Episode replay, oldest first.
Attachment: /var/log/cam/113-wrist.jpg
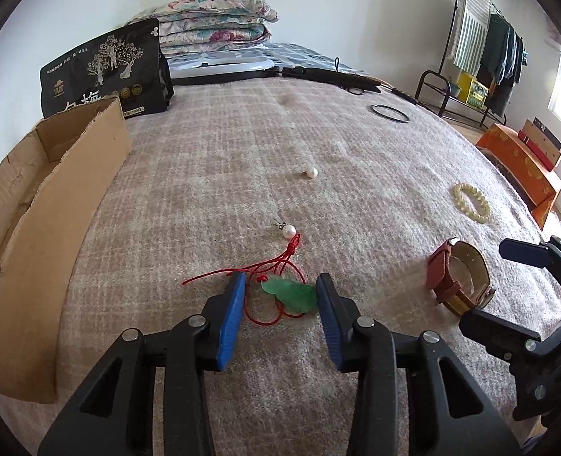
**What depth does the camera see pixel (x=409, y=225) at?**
Depth: 15.7cm.

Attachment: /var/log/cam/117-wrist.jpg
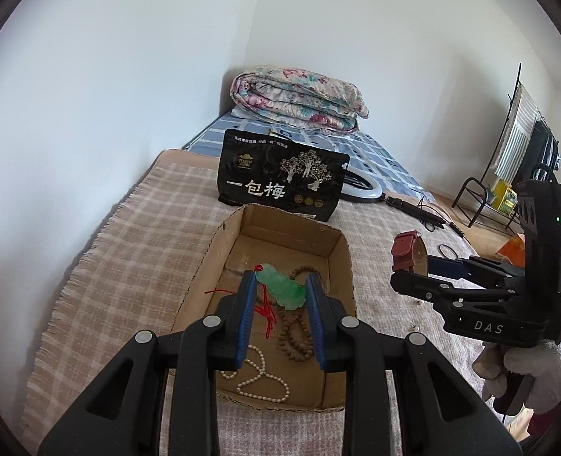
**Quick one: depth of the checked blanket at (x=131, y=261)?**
27.5cm or so.

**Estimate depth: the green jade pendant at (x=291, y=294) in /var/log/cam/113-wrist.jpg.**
Maybe 11.7cm.

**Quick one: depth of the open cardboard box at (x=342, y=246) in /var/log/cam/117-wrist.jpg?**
Looks like 32.7cm.

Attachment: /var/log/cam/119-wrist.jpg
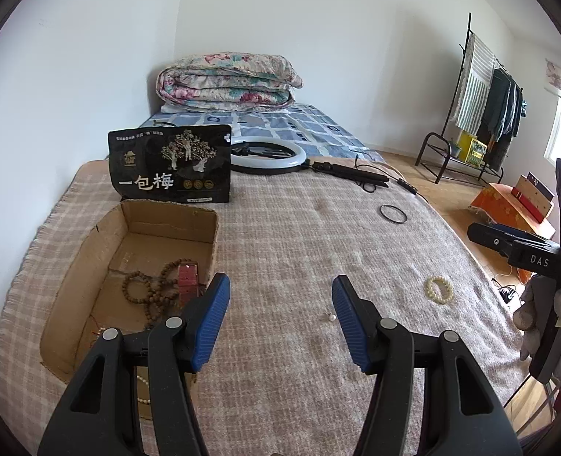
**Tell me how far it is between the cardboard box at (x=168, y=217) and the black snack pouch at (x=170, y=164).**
approx 11.4cm

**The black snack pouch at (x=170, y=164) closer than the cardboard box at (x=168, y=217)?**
Nope

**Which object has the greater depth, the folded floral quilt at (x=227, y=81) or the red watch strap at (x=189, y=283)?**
The folded floral quilt, by depth.

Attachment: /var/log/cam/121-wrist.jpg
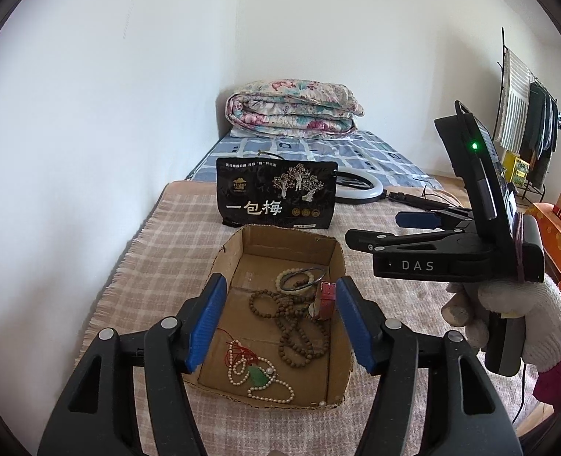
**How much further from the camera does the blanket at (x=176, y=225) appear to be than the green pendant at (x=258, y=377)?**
Just about 24.6cm.

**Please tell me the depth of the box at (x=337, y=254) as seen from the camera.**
The depth is 34.5cm.

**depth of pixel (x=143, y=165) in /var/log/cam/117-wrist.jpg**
Its depth is about 44.6cm.

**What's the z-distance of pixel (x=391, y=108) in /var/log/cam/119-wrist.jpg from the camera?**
162.2cm from the camera.

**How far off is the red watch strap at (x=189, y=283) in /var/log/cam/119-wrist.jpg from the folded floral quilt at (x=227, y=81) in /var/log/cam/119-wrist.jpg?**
107.1cm

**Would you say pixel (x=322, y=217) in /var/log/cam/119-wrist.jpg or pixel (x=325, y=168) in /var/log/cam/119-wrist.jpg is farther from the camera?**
Pixel (x=325, y=168) in /var/log/cam/119-wrist.jpg is deeper.

